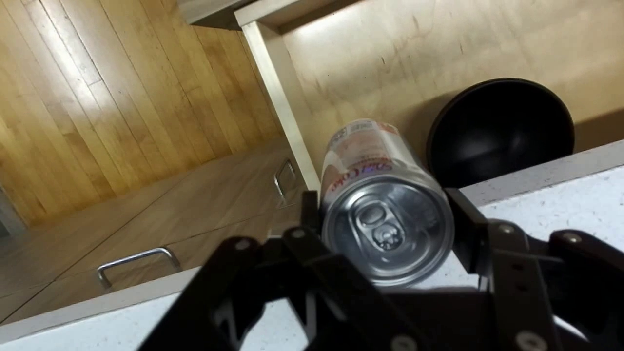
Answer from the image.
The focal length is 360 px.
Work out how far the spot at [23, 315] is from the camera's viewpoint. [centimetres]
About 46 centimetres.
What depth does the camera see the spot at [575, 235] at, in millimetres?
Somewhere near 118 millimetres.
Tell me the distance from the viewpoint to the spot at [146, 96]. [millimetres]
That's 1136 millimetres.
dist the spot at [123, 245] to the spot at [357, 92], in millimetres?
Somewhere around 466 millimetres.
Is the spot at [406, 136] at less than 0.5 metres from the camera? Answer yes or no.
Yes
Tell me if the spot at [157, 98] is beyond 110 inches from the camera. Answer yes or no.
No
